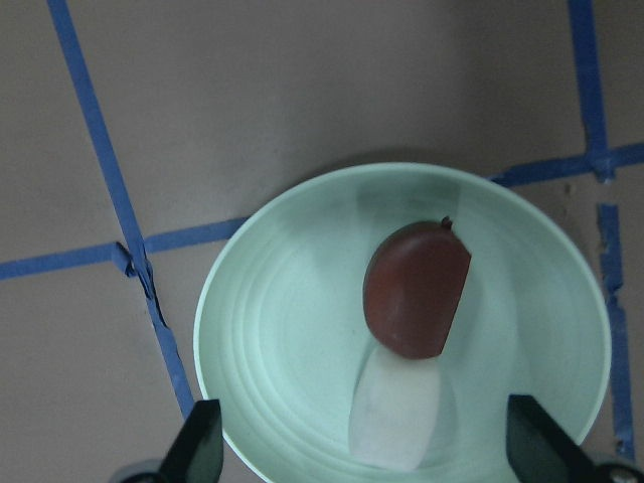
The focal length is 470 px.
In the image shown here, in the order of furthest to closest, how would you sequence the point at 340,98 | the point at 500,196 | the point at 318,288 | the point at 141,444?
the point at 141,444 → the point at 318,288 → the point at 340,98 → the point at 500,196

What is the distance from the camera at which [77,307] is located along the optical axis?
0.266m

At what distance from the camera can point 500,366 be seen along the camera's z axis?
24.3 centimetres

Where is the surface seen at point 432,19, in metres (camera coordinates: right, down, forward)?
(0.048, -0.101, 0.210)

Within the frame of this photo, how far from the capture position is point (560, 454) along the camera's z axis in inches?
4.41

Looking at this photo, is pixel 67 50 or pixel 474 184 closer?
pixel 474 184

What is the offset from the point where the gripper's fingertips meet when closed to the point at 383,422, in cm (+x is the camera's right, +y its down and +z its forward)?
(1.7, 3.0, 6.8)

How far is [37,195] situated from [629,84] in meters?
0.297

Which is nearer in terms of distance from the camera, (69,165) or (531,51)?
(531,51)

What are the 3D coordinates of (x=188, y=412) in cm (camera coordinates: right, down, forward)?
(-8.1, 10.0, 27.7)

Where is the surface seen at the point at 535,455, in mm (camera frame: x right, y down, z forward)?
(57, 57, 125)

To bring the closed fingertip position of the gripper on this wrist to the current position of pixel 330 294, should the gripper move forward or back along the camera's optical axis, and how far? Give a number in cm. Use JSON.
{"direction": "forward", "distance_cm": 8.2}

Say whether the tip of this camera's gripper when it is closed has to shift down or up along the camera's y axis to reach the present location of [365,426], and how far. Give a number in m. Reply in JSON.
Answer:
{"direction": "down", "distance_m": 0.033}

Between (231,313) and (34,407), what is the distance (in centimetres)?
15.3

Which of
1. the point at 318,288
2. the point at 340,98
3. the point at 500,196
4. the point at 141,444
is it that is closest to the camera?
the point at 500,196

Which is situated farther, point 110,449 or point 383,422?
point 110,449

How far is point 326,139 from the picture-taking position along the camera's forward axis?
227 mm

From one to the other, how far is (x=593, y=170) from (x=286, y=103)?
0.487 feet

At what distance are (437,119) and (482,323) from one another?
105 mm

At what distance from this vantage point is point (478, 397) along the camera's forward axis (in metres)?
0.249

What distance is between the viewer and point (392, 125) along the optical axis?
0.730 ft

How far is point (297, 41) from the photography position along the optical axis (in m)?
0.218

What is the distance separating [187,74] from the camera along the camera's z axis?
0.227 meters

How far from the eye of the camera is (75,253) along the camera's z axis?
256 millimetres

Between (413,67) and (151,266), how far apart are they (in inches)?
6.65

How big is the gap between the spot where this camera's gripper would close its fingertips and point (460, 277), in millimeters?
76

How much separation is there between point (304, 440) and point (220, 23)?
0.724 feet
